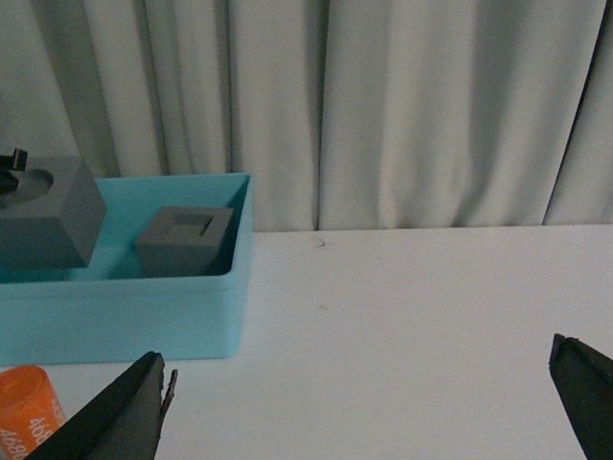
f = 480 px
Checking: how far is the point at column 281, row 322 from my camera right now in meters? Answer: Approximately 0.525 metres.
Which is closer: the point at column 363, row 41, the point at column 3, row 455? Answer: The point at column 3, row 455.
Measure the point at column 25, row 384 to the point at column 80, row 96, straight line. Measure in meters. Answer: Approximately 0.392 metres.
Quick one: depth of the point at column 9, row 169 in meters? Answer: Approximately 0.428 metres.
Quick one: depth of the point at column 25, row 384 in meters? Answer: Approximately 0.339 metres.
Check whether the distance from the camera to the point at column 80, row 96 exceeds 0.3 metres. (Y/N) Answer: Y.
What is the direct line distance between the point at column 3, row 455 and the point at column 9, row 169 in meters? Answer: Approximately 0.246 metres.
